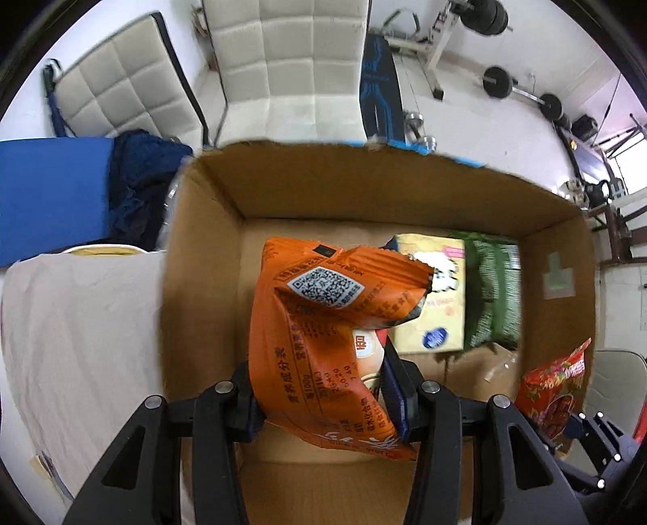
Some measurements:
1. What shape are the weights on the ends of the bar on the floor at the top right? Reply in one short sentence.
The weights are round.
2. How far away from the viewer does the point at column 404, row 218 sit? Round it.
20 cm.
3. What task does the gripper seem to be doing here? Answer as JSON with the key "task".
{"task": "picking up or placing a snack packet in a cardboard box"}
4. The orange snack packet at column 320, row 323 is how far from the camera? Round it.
7 cm.
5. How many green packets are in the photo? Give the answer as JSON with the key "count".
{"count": 1}
